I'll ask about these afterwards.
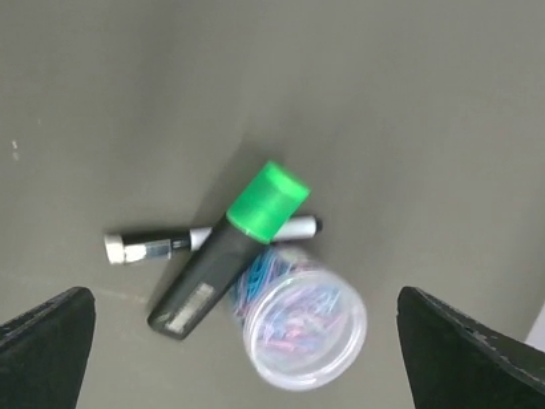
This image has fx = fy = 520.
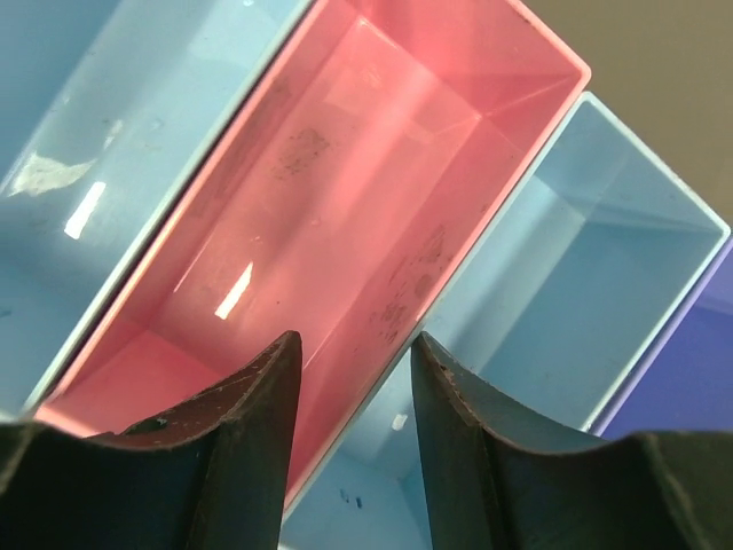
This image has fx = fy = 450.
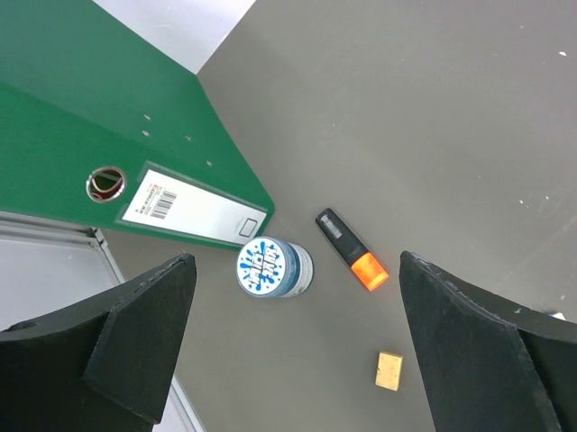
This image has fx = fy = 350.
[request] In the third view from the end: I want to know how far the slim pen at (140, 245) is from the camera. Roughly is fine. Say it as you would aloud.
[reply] Ten inches.
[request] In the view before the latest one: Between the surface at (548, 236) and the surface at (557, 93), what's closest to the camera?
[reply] The surface at (557, 93).
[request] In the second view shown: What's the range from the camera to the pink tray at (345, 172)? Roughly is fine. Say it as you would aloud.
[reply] Seven inches.
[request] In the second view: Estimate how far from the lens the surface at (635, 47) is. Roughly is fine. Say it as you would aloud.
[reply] Eight inches.
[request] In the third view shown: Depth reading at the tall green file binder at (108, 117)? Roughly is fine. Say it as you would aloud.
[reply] Ten inches.
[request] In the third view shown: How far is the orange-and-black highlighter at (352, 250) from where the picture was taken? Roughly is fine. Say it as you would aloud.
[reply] Fifteen inches.
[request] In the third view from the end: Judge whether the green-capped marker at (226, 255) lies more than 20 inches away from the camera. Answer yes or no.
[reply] No.
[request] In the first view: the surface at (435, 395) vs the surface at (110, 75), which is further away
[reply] The surface at (110, 75).
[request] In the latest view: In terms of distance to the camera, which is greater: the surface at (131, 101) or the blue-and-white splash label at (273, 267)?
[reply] The blue-and-white splash label at (273, 267).
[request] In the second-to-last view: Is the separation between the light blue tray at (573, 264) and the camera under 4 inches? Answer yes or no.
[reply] No.
